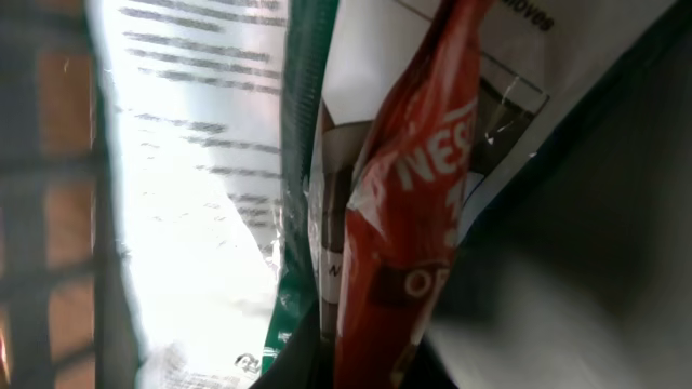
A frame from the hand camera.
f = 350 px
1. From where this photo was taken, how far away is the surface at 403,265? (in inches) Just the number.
2.5
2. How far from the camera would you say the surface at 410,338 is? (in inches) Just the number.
2.5
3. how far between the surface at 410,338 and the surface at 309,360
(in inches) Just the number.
0.7
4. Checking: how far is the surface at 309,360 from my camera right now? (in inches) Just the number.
2.5
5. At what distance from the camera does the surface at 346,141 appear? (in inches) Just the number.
3.1
